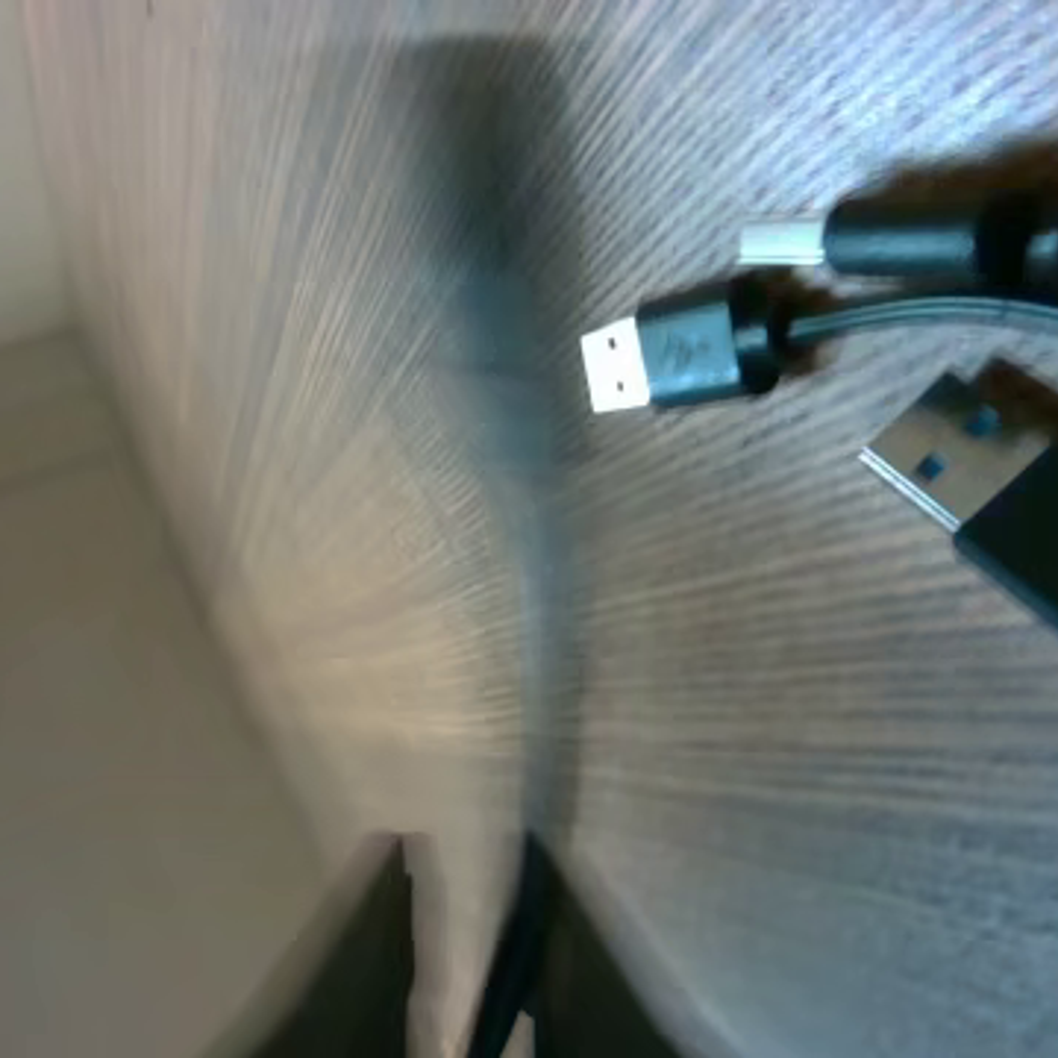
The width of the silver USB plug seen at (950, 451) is 12 millimetres.
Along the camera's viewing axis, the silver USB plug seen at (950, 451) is 97 millimetres out.
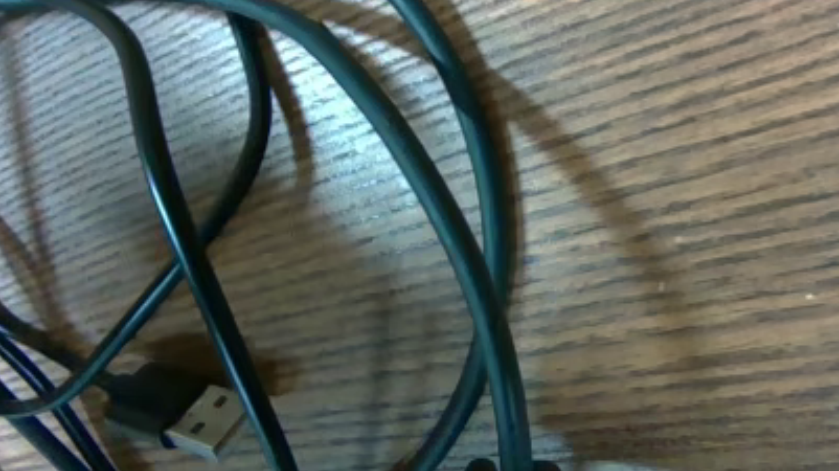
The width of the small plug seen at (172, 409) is 13 millimetres.
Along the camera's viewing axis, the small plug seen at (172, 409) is 127 millimetres out.
